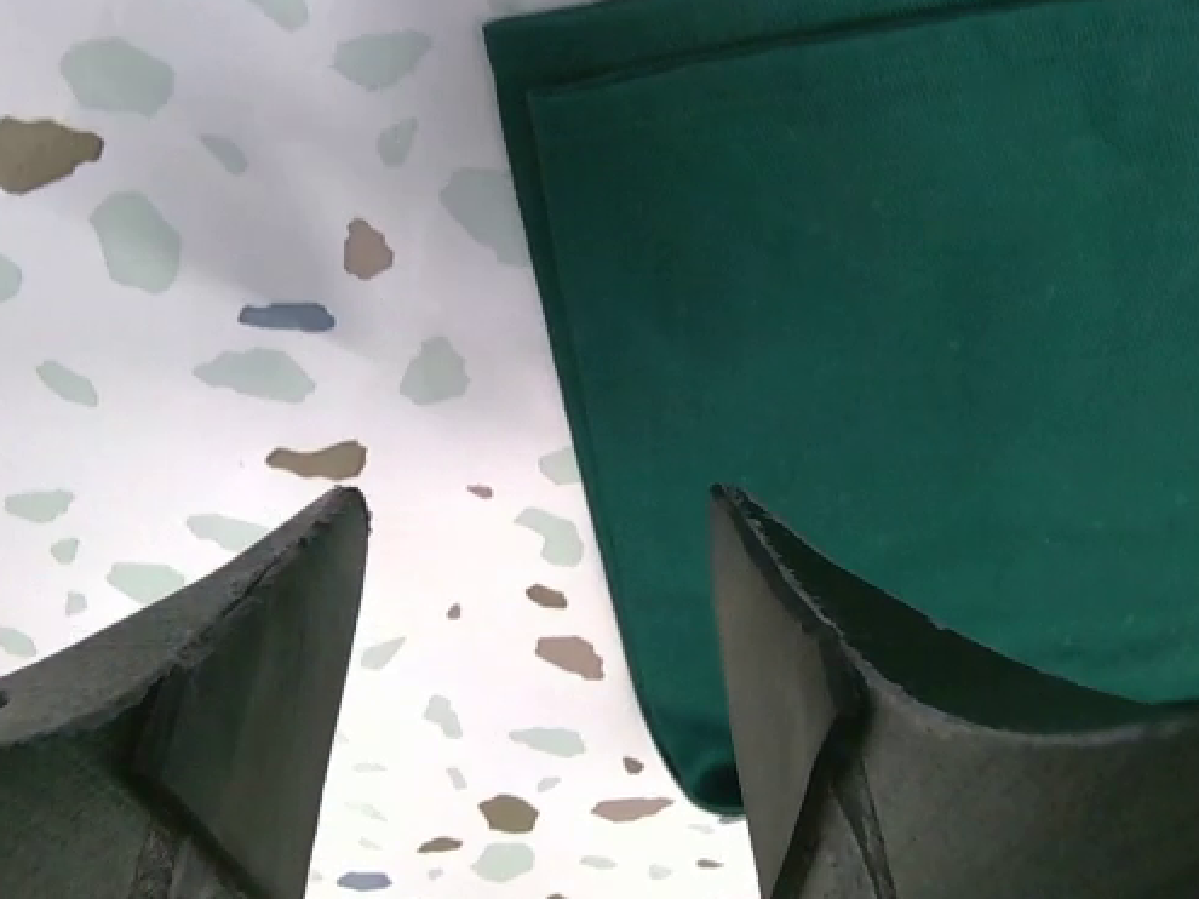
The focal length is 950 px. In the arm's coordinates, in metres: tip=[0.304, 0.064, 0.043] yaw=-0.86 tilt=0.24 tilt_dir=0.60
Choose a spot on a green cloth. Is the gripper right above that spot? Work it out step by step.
Green cloth: at (943, 241)
Going straight down, the gripper lands at: (539, 377)
Error right in the image ~ 0.069 m
Error up in the image ~ 0.029 m
Image right, in the arm's axes = (cos(yaw), sin(yaw)) = (cos(-0.86), sin(-0.86)) = (0.652, -0.758)
Image up, in the arm's axes = (-sin(yaw), cos(yaw)) = (0.758, 0.652)
Move = error right * image right + error up * image up = 0.069 * (0.652, -0.758) + 0.029 * (0.758, 0.652) = (0.067, -0.033) m
Target = tip + move = (0.304, 0.064) + (0.067, -0.033) = (0.371, 0.031) m
Distance to move = sqrt(0.067**2 + (-0.033)**2) = 0.075 m
Lined up (within 0.02 m)? 0.075 >= 0.02, so no
